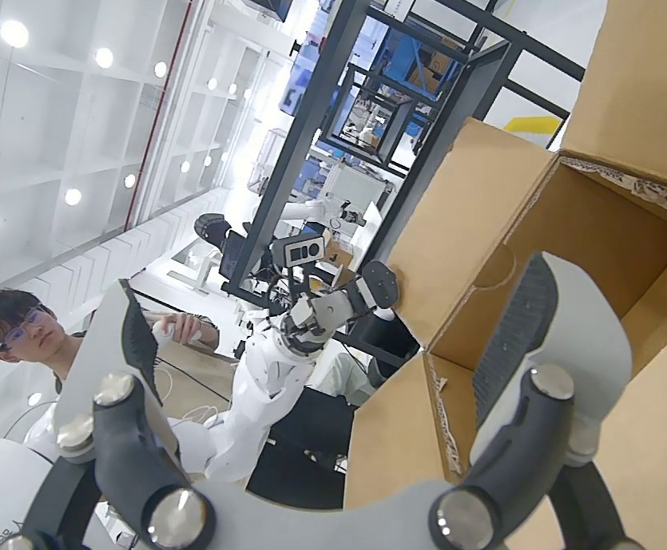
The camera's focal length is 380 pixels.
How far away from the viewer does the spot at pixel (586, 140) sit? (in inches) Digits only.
10.7
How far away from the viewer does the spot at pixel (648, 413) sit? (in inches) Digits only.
6.9
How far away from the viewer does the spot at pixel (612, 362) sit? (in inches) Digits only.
3.0
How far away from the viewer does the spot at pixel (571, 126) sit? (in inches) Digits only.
11.7
